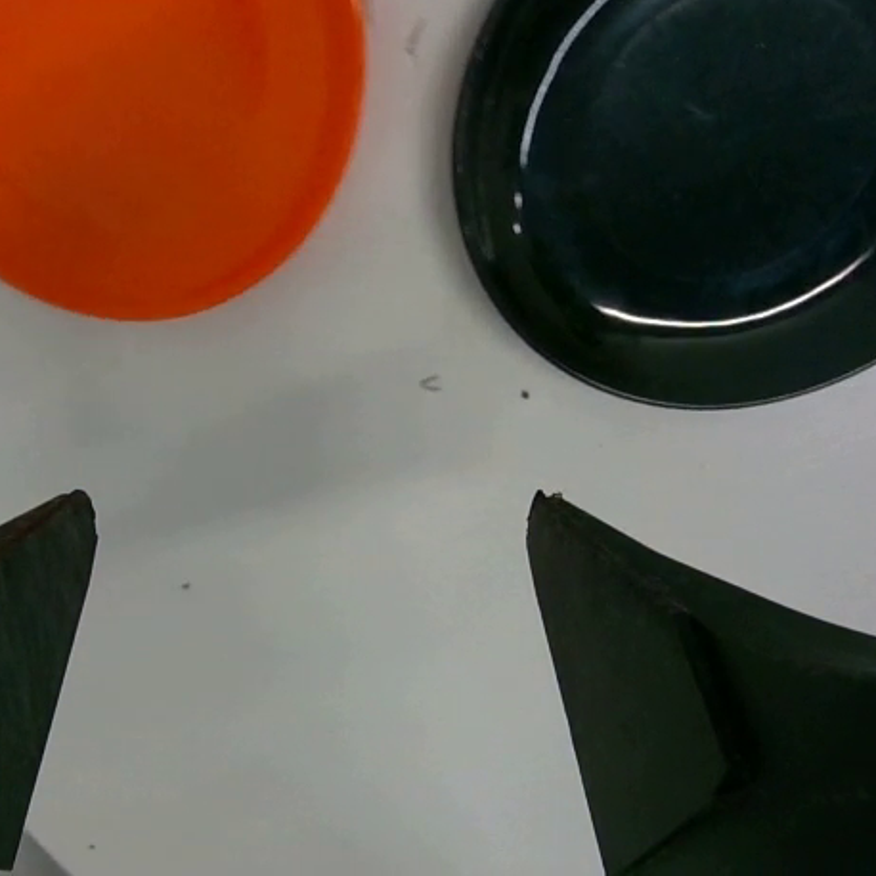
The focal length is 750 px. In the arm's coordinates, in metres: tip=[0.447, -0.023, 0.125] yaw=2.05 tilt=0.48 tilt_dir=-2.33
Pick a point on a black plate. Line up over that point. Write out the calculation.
Black plate: at (699, 140)
Going straight down, the gripper lands at: (375, 340)
Offset right in the image ≈ 0.089 m
Offset up in the image ≈ 0.064 m
Image right, in the arm's axes = (cos(yaw), sin(yaw)) = (cos(2.05), sin(2.05)) = (-0.461, 0.887)
Image up, in the arm's axes = (-sin(yaw), cos(yaw)) = (-0.887, -0.461)
Move = offset right × image right + offset up × image up = 0.089 × (-0.461, 0.887) + 0.064 × (-0.887, -0.461) = (-0.098, 0.049) m
Goal = tip + move = (0.447, -0.023) + (-0.098, 0.049) = (0.349, 0.026) m
Distance to move = √((-0.098)² + 0.049²) = 0.110 m
Lined up already (within 0.02 m)? 0.110 ≥ 0.02, so no
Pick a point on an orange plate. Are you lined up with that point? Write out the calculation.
Orange plate: at (125, 131)
Going straight down, the gripper lands at: (375, 340)
Offset right in the image ≈ -0.075 m
Offset up in the image ≈ 0.066 m
Image right, in the arm's axes = (cos(yaw), sin(yaw)) = (cos(2.05), sin(2.05)) = (-0.461, 0.887)
Image up, in the arm's axes = (-sin(yaw), cos(yaw)) = (-0.887, -0.461)
Move = offset right × image right + offset up × image up = -0.075 × (-0.461, 0.887) + 0.066 × (-0.887, -0.461) = (-0.024, -0.097) m
Goal = tip + move = (0.447, -0.023) + (-0.024, -0.097) = (0.423, -0.120) m
Distance to move = √((-0.024)² + (-0.097)²) = 0.100 m
Lined up (within 0.02 m)? 0.100 ≥ 0.02, so no
